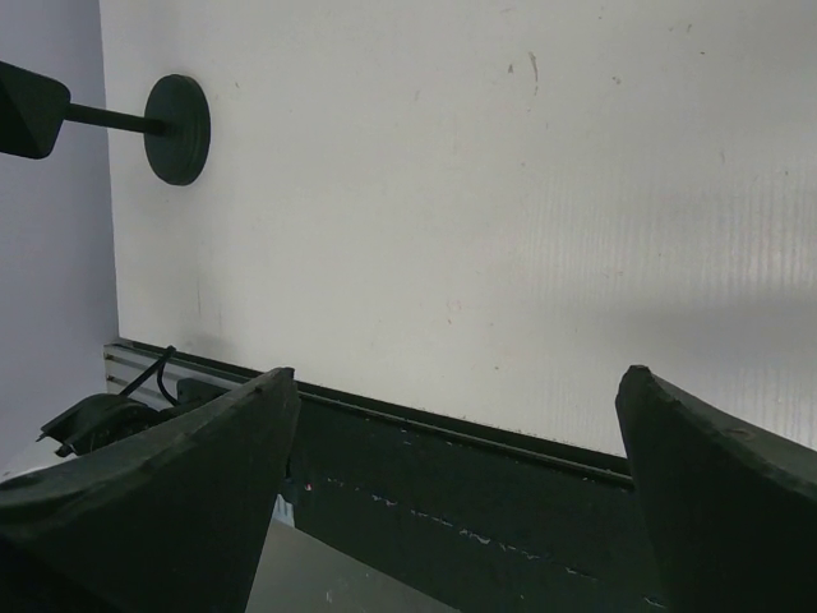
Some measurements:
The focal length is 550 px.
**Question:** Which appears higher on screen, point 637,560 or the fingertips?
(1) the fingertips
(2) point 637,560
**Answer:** 1

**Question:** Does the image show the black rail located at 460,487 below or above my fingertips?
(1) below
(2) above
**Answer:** 1

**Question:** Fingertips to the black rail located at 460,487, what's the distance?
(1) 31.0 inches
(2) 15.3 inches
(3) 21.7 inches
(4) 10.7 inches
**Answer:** 4

